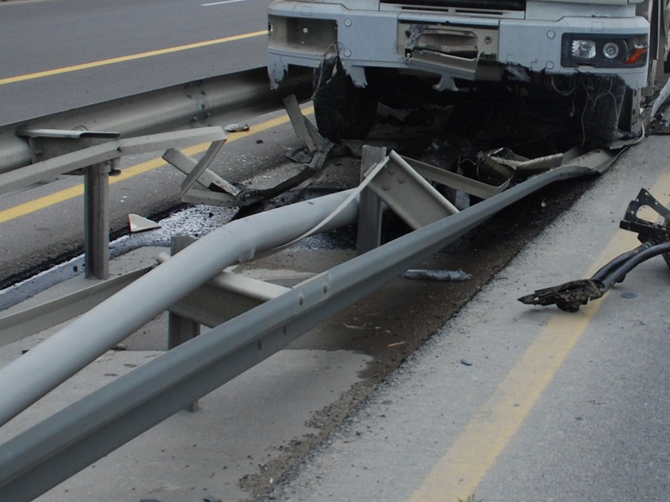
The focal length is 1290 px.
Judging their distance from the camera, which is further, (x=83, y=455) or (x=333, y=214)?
(x=333, y=214)

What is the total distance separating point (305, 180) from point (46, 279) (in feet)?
6.11

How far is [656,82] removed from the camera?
34.0ft

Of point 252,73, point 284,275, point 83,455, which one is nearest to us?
point 83,455

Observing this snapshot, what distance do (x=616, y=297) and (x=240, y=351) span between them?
2285mm

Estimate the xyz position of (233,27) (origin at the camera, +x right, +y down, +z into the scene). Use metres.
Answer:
(-1.39, -3.12, 18.10)

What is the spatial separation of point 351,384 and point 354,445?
0.89m

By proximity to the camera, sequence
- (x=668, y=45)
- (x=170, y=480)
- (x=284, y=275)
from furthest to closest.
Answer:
1. (x=668, y=45)
2. (x=284, y=275)
3. (x=170, y=480)

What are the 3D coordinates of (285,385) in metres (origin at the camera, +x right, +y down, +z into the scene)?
(-0.17, 0.49, 4.88)

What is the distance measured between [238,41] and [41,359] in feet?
44.2

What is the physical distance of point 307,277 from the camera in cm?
639

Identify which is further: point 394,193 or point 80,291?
point 394,193

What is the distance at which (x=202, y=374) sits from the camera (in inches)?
140

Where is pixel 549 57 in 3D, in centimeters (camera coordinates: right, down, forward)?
(131, -119, 776)

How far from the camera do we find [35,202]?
8.03 meters

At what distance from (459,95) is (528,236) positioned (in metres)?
1.88

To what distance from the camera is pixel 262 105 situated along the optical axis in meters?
8.17

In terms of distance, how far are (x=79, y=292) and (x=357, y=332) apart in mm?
1521

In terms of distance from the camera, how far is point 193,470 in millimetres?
4120

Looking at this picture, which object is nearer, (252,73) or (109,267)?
(109,267)

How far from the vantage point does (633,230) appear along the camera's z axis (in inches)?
231

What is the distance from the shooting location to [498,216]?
7807 mm

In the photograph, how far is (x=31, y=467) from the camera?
2843 mm
